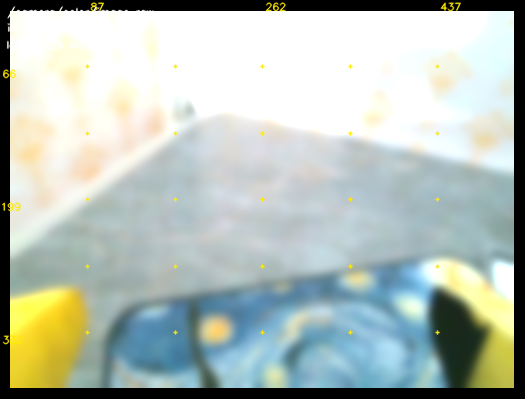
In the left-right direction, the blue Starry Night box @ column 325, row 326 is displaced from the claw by 28 mm right.
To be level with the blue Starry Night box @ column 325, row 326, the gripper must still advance 29 mm.
